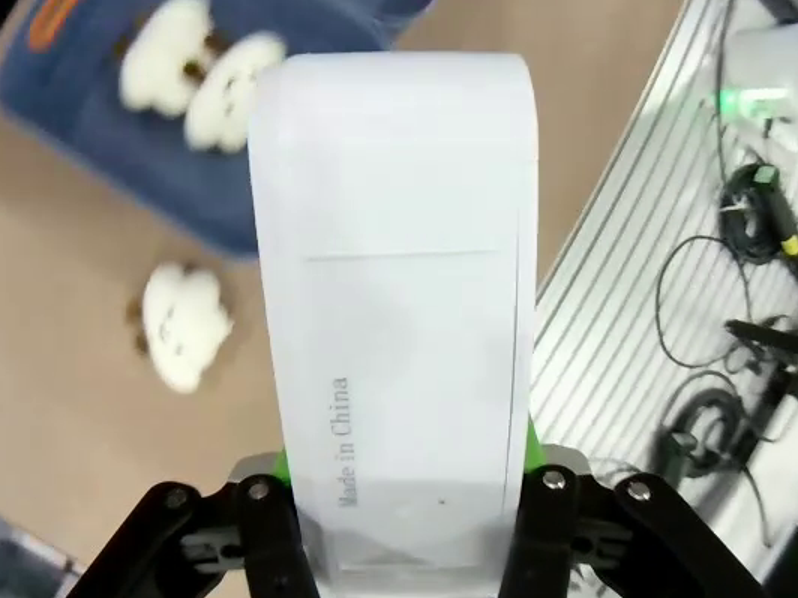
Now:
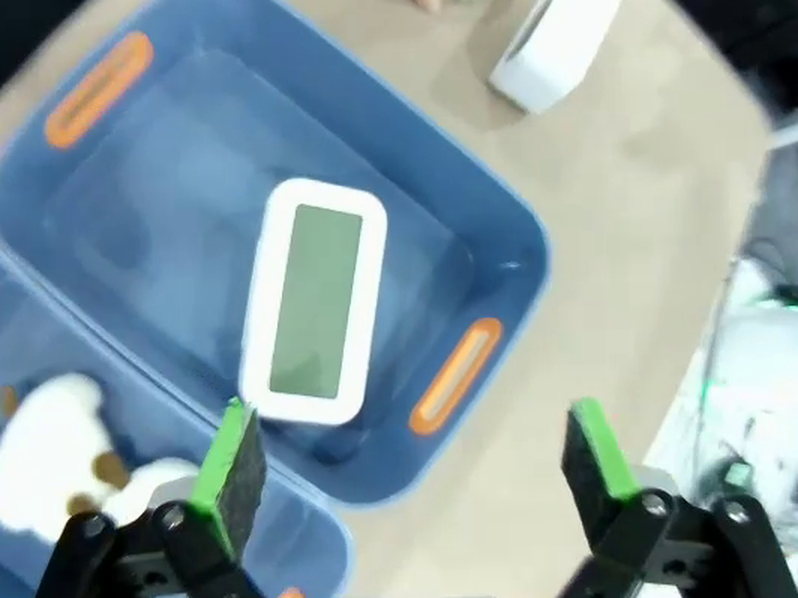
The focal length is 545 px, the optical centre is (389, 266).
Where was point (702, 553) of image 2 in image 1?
on the gripper
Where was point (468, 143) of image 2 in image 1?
out of view
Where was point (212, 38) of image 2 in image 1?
out of view
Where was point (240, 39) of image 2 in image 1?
out of view
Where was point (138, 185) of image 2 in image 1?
out of view
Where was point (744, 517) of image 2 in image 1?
on the gripper
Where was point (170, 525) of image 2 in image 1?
on the gripper
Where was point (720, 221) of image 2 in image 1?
out of view
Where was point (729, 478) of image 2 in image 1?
[757, 178]
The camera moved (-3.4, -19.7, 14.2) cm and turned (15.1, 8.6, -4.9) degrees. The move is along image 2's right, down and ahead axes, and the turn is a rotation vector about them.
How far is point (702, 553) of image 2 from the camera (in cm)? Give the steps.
Match in image 1: it moves with the camera, so can't triangulate
Estimated depth ≈ 8.3 cm
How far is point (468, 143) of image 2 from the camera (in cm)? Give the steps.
Match in image 1: out of view, so can't triangulate
Estimated depth ≈ 40.6 cm
